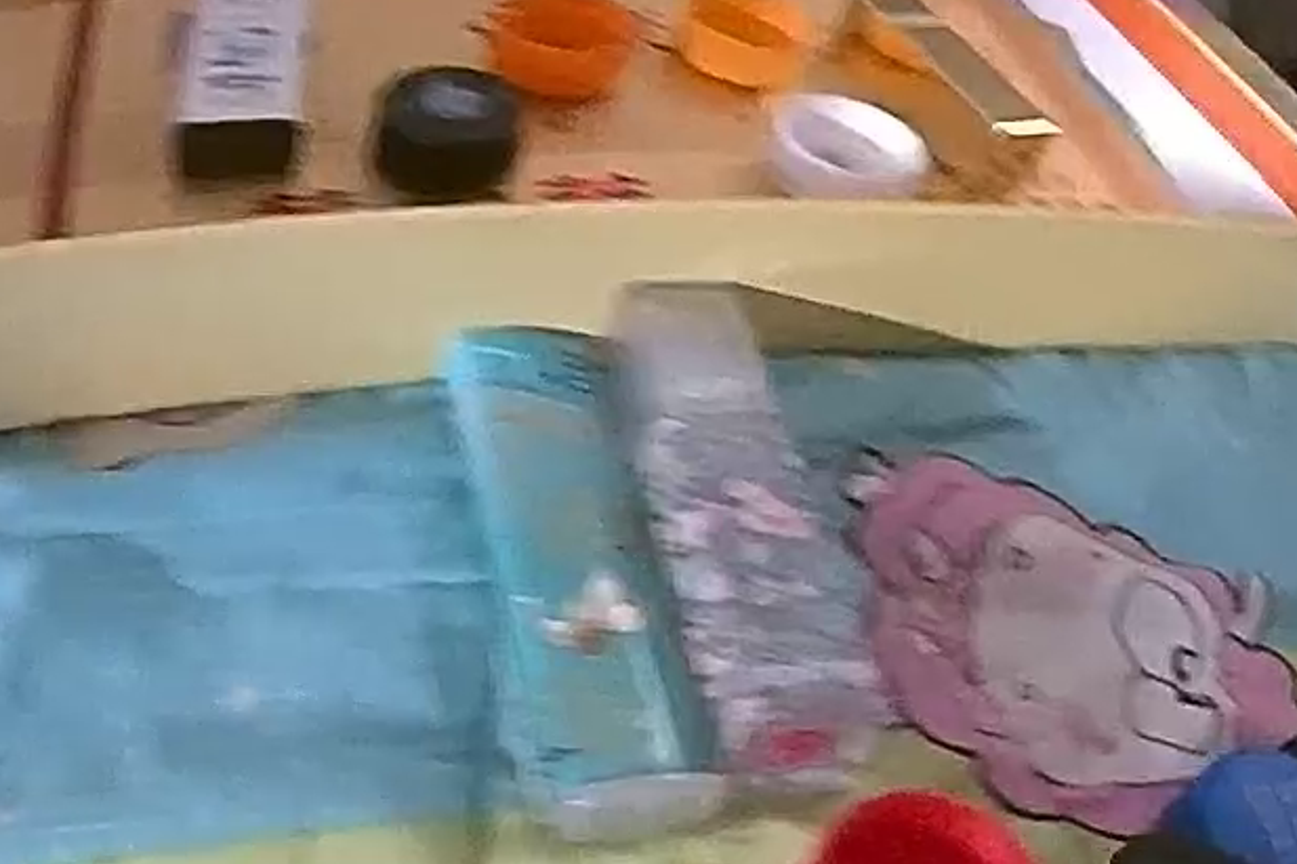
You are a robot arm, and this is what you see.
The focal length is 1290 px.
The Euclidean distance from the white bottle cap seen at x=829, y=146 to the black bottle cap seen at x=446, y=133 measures 83 mm.
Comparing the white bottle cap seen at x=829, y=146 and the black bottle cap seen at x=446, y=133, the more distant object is the white bottle cap.
